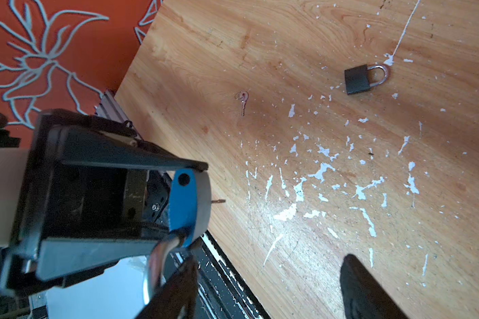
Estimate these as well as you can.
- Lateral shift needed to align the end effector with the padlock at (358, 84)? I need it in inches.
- right by 4.5 in
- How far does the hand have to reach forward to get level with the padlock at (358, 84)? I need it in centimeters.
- 22.6 cm
